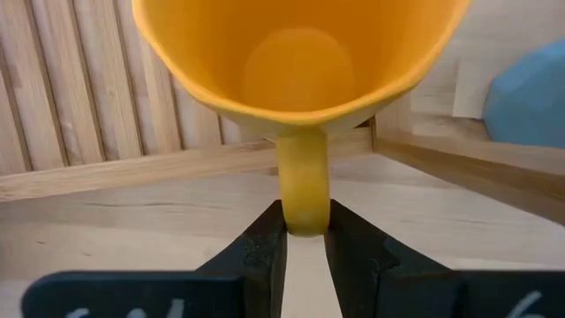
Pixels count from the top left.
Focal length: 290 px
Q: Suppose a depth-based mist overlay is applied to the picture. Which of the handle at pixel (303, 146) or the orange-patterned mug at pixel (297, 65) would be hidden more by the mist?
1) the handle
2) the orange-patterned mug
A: 2)
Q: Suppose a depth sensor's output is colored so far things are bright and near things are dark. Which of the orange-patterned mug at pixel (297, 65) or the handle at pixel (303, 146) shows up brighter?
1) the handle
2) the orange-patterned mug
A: 2)
